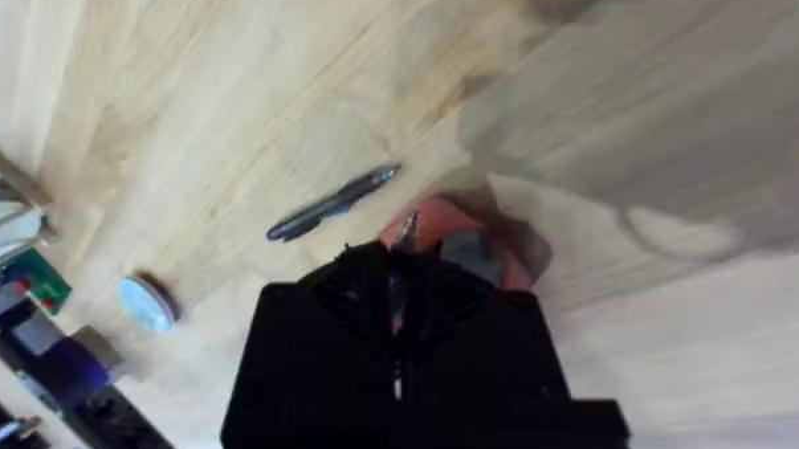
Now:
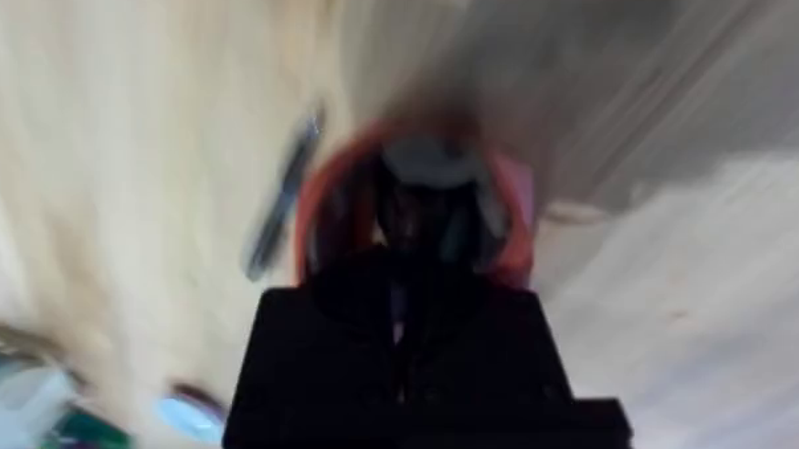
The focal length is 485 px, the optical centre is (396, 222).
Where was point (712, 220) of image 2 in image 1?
[628, 369]
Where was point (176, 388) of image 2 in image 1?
[143, 275]
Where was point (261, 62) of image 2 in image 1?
[371, 109]
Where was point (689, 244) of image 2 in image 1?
[606, 375]
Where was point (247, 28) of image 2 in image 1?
[374, 83]
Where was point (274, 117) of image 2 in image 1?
[359, 147]
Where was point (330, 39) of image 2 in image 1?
[434, 126]
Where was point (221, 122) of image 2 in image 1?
[313, 126]
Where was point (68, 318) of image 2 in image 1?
[69, 176]
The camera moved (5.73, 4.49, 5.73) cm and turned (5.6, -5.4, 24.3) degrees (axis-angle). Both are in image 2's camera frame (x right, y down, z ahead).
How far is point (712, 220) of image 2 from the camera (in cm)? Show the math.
In image 1: (628, 369)
Lens distortion: small
Corrected for the turn = (628, 369) rotated by (-5.6, 5.4, -24.3) degrees = (747, 302)
Shift in y = 302 − 220 = 82 px
Pixels from centre = 302 − 222 = 80 px
Depth = (focal length × move down − pixels from centre × move ahead) ÷ shift = (485 × 4.49 − 80 × 5.73) ÷ 82 = (2177.65 − 458.4) ÷ 82 = 1719.25 ÷ 82 = 21.0 cm
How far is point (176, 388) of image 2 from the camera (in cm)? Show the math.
In image 1: (143, 275)
Lens distortion: small
Corrected for the turn = (143, 275) rotated by (-5.6, 5.4, -24.3) degrees = (244, 408)
Shift in x = 244 − 176 = 68 px
Pixels from centre = 244 − 396 = -152 px
Depth = (focal length × move right − pixels from centre × move ahead) ÷ shift = (485 × 5.73 − (-152) × 5.73) ÷ 68 = (2779.05 − (-870.96)) ÷ 68 = 3650.01 ÷ 68 = 53.7 cm
